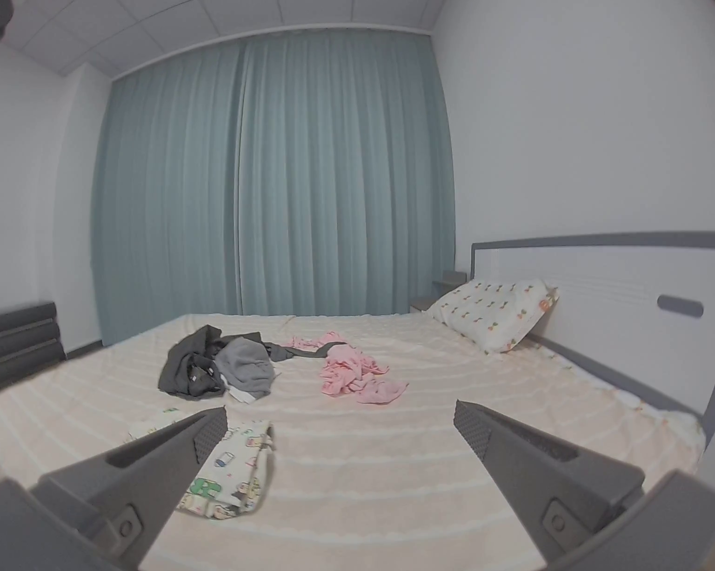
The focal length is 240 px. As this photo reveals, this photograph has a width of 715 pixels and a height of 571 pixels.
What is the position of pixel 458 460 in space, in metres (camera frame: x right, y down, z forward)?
(0.192, 0.317, 0.365)

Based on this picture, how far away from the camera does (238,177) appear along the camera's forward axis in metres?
1.607

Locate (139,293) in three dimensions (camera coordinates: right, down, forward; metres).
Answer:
(-1.936, 0.062, 1.638)

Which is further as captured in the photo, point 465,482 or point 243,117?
point 243,117

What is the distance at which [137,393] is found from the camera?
0.477 m

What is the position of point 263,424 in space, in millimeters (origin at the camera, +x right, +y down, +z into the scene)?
(-182, 277, 411)

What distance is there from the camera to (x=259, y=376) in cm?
61.0

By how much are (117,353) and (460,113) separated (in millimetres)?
2516

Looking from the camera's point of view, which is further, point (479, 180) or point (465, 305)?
point (479, 180)

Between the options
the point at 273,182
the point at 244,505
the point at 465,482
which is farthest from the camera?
the point at 273,182

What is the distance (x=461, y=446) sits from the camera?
40.2 cm

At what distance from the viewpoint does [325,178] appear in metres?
1.699

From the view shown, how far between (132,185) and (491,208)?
2.828 meters

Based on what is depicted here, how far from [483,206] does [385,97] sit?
3.879 ft

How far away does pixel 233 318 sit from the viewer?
1.411 metres

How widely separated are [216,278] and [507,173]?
2.087 metres

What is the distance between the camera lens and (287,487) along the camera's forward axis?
0.304m

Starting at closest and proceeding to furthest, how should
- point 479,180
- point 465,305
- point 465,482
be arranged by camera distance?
point 465,482, point 465,305, point 479,180

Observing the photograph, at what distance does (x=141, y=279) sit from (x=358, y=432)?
7.423ft

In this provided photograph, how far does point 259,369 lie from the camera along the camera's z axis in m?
0.654

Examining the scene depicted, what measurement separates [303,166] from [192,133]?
3.393 feet

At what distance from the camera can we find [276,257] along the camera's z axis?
1.729 meters
